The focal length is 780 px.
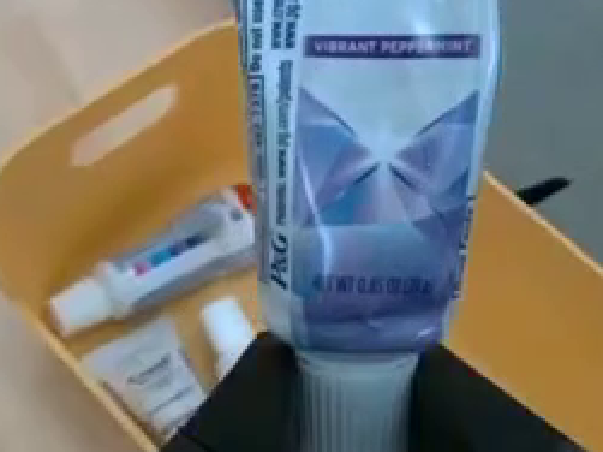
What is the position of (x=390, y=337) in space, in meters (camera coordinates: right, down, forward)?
(0.011, 0.013, 0.094)

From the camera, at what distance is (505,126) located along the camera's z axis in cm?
155.0

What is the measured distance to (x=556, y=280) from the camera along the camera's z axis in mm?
266

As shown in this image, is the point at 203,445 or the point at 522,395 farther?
the point at 522,395

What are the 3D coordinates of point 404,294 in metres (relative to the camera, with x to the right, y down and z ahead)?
(0.012, 0.008, 0.093)

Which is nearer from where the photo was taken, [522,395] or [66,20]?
[522,395]

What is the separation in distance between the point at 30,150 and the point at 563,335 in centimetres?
19.1

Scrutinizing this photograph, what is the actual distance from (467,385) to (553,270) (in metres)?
0.189

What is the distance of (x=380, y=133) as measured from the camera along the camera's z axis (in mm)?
89

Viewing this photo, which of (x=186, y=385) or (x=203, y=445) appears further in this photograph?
(x=186, y=385)

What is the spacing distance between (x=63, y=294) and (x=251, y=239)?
0.248 ft

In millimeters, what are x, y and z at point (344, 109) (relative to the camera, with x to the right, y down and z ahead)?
(5, -13, 89)

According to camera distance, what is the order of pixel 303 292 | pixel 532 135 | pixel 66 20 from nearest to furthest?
pixel 303 292
pixel 66 20
pixel 532 135

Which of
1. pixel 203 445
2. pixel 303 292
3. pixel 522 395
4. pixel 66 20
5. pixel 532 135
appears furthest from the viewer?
pixel 532 135

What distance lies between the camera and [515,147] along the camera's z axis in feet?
4.994

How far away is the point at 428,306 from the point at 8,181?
18.7cm

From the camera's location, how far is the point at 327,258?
3.60 inches

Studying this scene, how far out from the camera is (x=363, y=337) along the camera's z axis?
9.4 centimetres

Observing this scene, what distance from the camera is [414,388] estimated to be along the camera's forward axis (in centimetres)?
9.1

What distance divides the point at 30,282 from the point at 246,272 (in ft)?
0.280

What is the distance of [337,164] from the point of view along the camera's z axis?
0.090 metres

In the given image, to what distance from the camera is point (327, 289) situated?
0.093 metres
